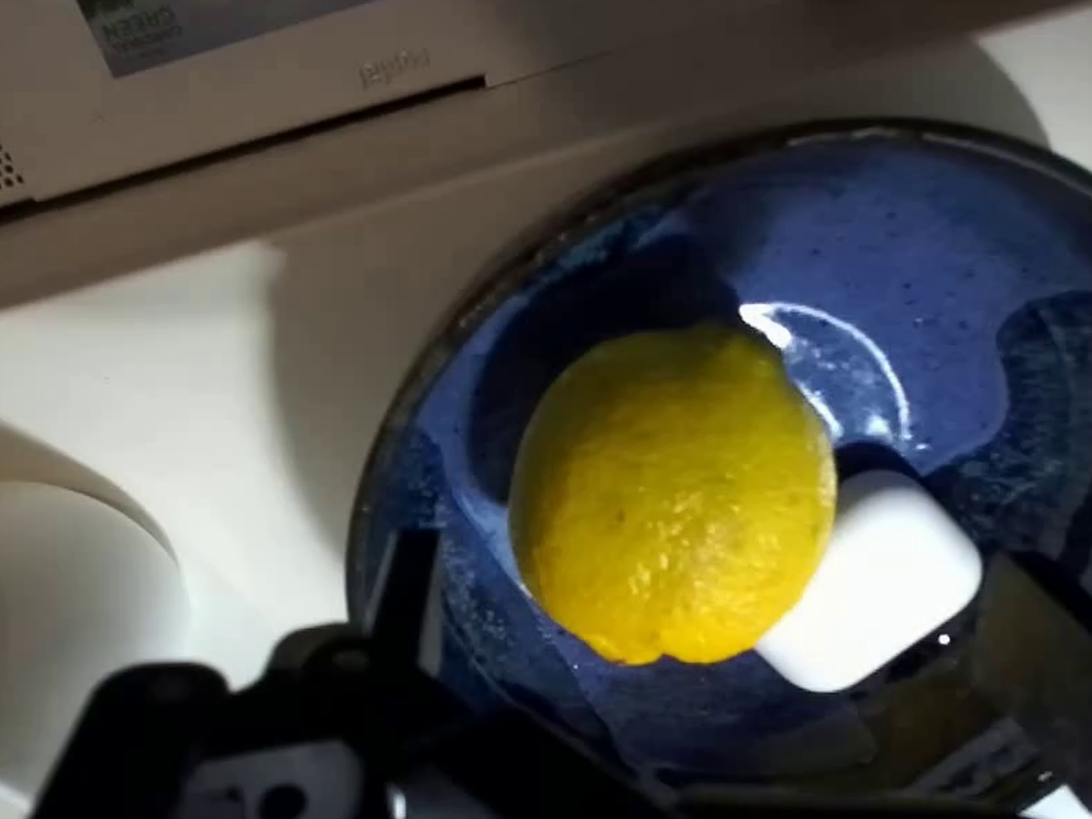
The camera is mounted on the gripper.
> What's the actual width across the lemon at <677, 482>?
About 6.8 centimeters
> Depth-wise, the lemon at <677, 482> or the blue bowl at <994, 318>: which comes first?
The lemon
